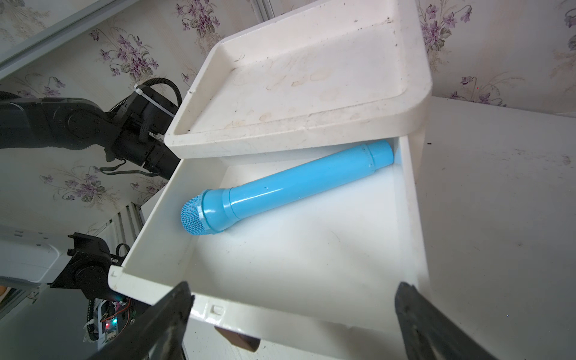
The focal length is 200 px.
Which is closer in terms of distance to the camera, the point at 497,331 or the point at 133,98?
the point at 497,331

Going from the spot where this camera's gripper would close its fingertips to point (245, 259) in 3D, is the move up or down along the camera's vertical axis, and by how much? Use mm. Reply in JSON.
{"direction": "down", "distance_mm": 26}

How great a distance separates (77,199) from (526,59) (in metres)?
1.090

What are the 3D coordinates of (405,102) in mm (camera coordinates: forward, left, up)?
(136, -78, 48)

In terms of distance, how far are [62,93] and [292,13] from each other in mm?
593

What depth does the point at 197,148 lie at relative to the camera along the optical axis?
212mm

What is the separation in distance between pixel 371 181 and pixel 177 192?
0.210 m

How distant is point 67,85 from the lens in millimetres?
486

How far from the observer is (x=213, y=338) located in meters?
0.331

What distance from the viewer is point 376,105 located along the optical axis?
143 millimetres

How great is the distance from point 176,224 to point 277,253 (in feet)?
0.396

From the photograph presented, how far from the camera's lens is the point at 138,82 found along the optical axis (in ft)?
1.876

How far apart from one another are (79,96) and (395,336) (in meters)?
0.756

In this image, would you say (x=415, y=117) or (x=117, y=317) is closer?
(x=415, y=117)

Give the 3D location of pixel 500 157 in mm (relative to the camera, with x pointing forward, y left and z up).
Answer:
(348, -363, 35)

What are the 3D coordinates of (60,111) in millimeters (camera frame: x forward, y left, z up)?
(273, 312, 85)

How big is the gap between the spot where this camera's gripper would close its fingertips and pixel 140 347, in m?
0.058

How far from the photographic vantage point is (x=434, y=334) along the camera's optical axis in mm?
67

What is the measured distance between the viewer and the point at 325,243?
182 millimetres

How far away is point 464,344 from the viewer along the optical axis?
60mm

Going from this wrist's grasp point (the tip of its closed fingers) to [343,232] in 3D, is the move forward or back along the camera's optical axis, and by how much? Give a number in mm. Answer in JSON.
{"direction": "forward", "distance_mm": 84}

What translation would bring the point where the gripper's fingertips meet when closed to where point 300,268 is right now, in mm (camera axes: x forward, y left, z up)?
(83, -9, -23)

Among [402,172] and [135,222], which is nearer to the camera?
[402,172]

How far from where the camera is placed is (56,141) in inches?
11.15

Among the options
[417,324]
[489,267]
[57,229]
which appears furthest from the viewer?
[57,229]

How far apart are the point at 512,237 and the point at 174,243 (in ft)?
1.440

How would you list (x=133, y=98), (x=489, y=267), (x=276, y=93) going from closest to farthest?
1. (x=276, y=93)
2. (x=489, y=267)
3. (x=133, y=98)
